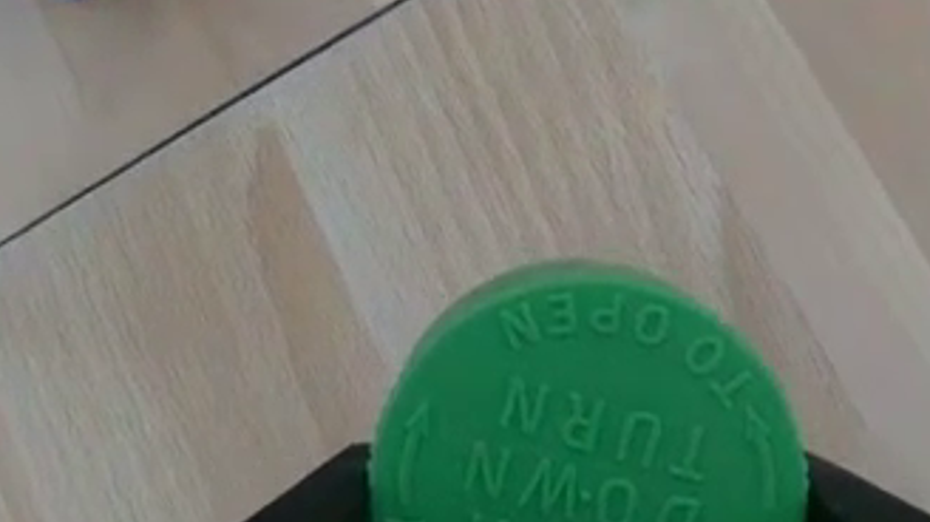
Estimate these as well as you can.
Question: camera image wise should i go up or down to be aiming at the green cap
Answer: up

